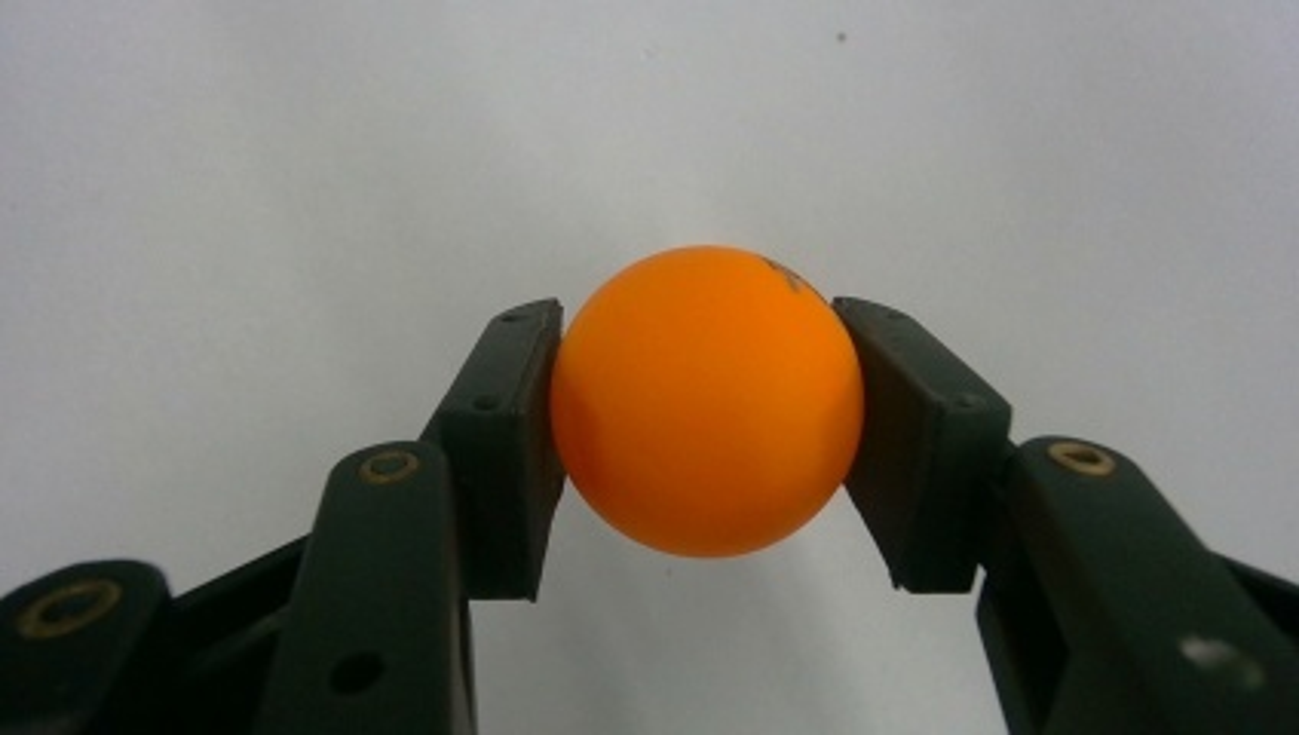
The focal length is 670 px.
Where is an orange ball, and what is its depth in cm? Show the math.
Position in the image: (709, 396)
Edges: (552, 401), (862, 401)
Apparent size = 862 - 552 = 310 px
True size ≈ 4.2 cm
Distance from the camera = focal length · true size / apparent size = 670 · 4.2 / 310 = 9.1 cm
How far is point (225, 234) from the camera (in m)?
0.18
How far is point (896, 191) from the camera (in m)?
0.17
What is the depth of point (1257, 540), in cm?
17.0
